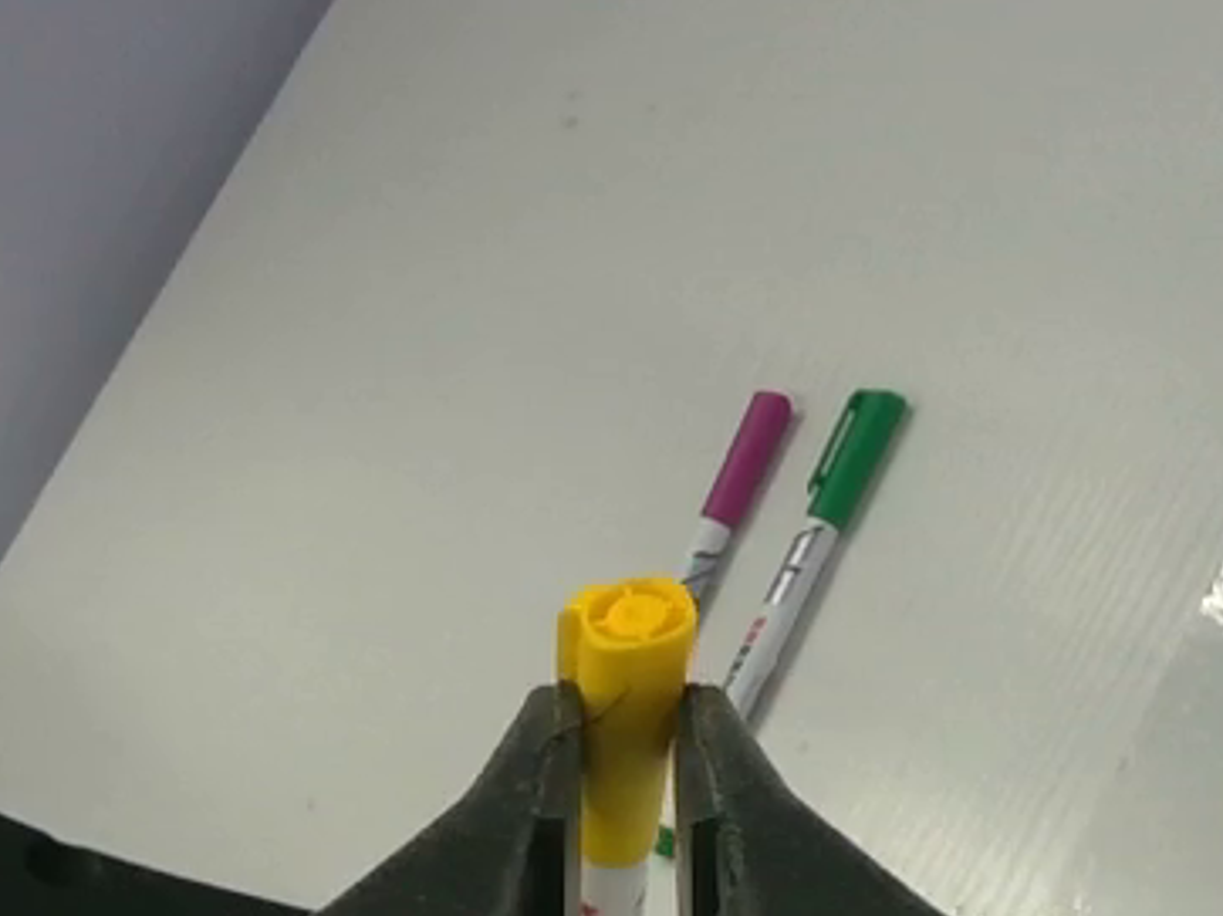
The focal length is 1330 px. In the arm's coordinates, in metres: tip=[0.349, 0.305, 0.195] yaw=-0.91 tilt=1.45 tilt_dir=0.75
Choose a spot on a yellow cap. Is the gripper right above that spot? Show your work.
Yellow cap: pixel (623, 633)
Going straight down, the gripper lands at: (630, 716)
Gap right in the picture ≈ 0.009 m
Gap up in the picture ≈ 0.002 m
Picture right, in the arm's axes = (cos(yaw), sin(yaw)) = (cos(-0.91), sin(-0.91)) = (0.614, -0.790)
Picture up, in the arm's axes = (-sin(yaw), cos(yaw)) = (0.790, 0.614)
Move = gap right × picture right + gap up × picture up = 0.009 × (0.614, -0.790) + 0.002 × (0.790, 0.614) = (0.007, -0.006) m
Target = tip + move = (0.349, 0.305) + (0.007, -0.006) = (0.356, 0.299) m
Length of the move = √(0.007² + (-0.006)²) = 0.009 m
Lined up (within 0.02 m)? 0.009 < 0.02, so yes
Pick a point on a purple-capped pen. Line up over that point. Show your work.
Purple-capped pen: pixel (758, 441)
Going straight down, the gripper lands at: (630, 716)
Gap right in the picture ≈ -0.073 m, after correcting for the viewing angle (in raw pixels, the point is right of the landing spot)
Gap up in the picture ≈ 0.164 m
Picture right, in the arm's axes = (cos(yaw), sin(yaw)) = (cos(-0.91), sin(-0.91)) = (0.614, -0.790)
Picture up, in the arm's axes = (-sin(yaw), cos(yaw)) = (0.790, 0.614)
Move = gap right × picture right + gap up × picture up = -0.073 × (0.614, -0.790) + 0.164 × (0.790, 0.614) = (0.085, 0.158) m
Target = tip + move = (0.349, 0.305) + (0.085, 0.158) = (0.434, 0.463) m
Length of the move = √(0.085² + 0.158²) = 0.179 m
Lined up before moving (within 0.02 m)? 0.179 ≥ 0.02, so no
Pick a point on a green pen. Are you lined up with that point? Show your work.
Green pen: pixel (869, 420)
Going straight down, the gripper lands at: (630, 716)
Gap right in the picture ≈ -0.037 m, after correcting for the viewing angle (in raw pixels, the point is right of the landing spot)
Gap up in the picture ≈ 0.156 m
Picture right, in the arm's axes = (cos(yaw), sin(yaw)) = (cos(-0.91), sin(-0.91)) = (0.614, -0.790)
Picture up, in the arm's axes = (-sin(yaw), cos(yaw)) = (0.790, 0.614)
Move = gap right × picture right + gap up × picture up = -0.037 × (0.614, -0.790) + 0.156 × (0.790, 0.614) = (0.101, 0.125) m
Target = tip + move = (0.349, 0.305) + (0.101, 0.125) = (0.450, 0.430) m
Length of the move = √(0.101² + 0.125²) = 0.161 m
Lined up (within 0.02 m)? 0.161 ≥ 0.02, so no
